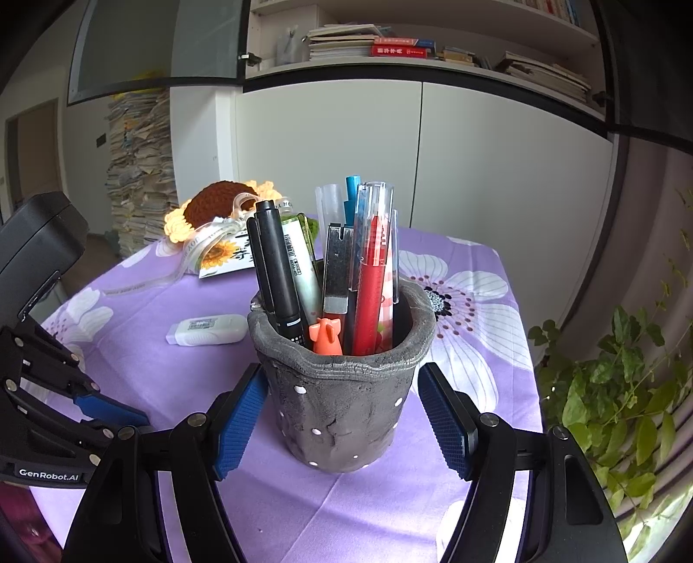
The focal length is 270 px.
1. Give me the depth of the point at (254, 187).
around 0.437 meters
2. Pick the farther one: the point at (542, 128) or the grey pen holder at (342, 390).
the point at (542, 128)
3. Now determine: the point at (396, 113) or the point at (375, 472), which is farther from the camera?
the point at (396, 113)
